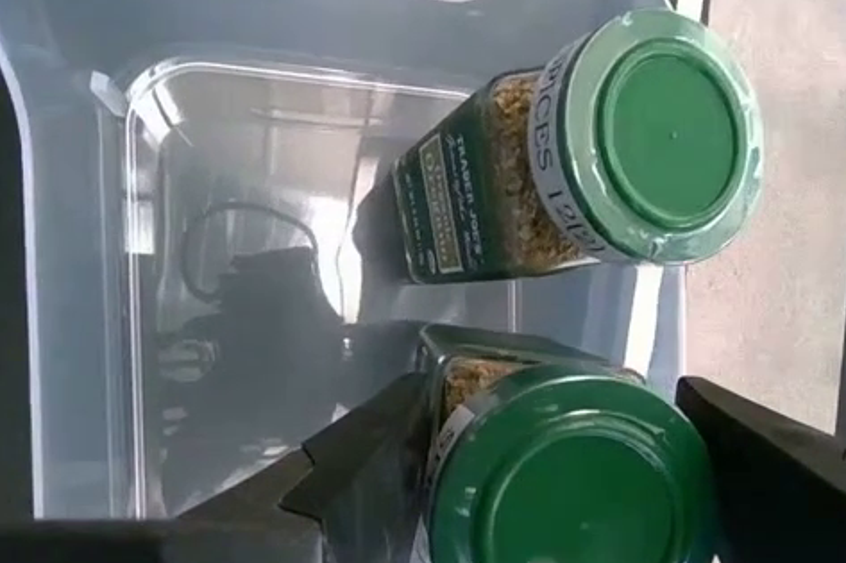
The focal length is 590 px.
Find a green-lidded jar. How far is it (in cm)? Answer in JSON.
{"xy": [587, 165], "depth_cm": 8.6}
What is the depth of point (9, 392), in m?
0.153
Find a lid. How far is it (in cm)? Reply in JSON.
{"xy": [571, 519], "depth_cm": 7.9}
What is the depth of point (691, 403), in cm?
9.8
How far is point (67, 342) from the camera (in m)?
0.159
